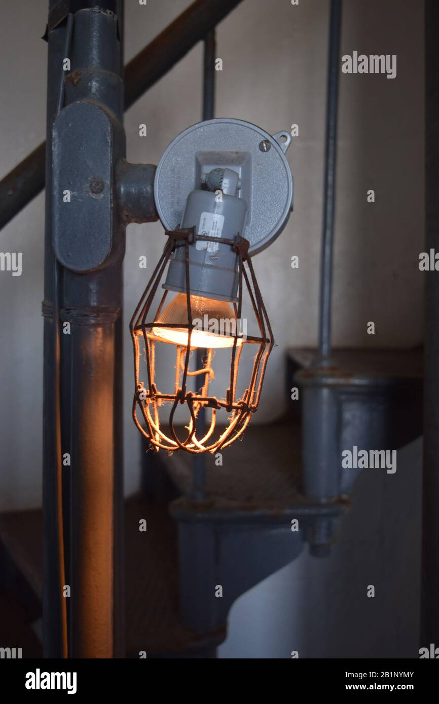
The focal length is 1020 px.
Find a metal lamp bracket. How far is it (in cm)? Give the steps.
Location: (238, 158)
Endpoints: (161, 158), (292, 190)
Size in pixels = sqrt((292 - 161)^2 + (190 - 158)^2) = 135 px
Actual size: about 12.3 cm
Depth = focal length * actual size / size in pixels = 1020 * 12.3 / 135 = 92.9 cm
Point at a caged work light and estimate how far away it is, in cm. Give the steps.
Location: (209, 282)
Endpoints: (184, 448), (234, 122)
Size in pixels = sqrt((234 - 184)^2 + (448 - 122)^2) = 330 px
Actual size: about 29.4 cm
Depth = focal length * actual size / size in pixels = 1020 * 29.4 / 330 = 90.9 cm
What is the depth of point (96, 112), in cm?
95.5
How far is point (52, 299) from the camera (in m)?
1.049
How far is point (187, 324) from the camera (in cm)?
85.4
